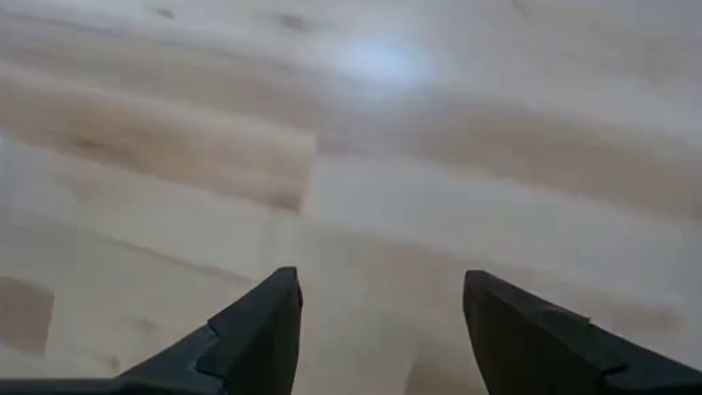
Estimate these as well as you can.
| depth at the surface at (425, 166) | 23.8 cm |
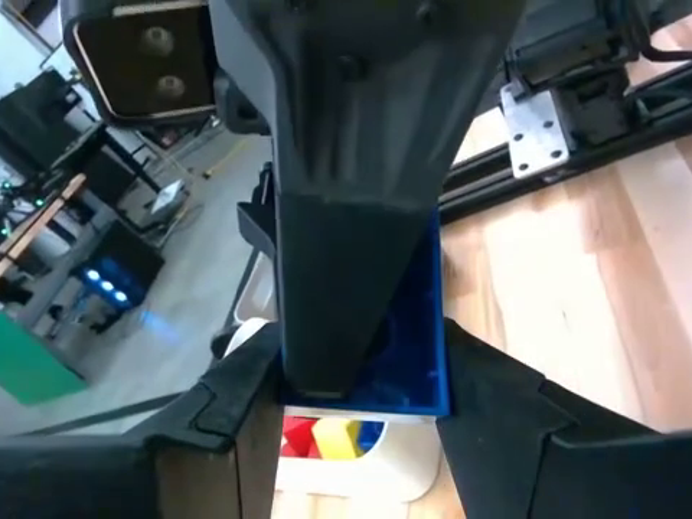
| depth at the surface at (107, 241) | 330.5 cm |
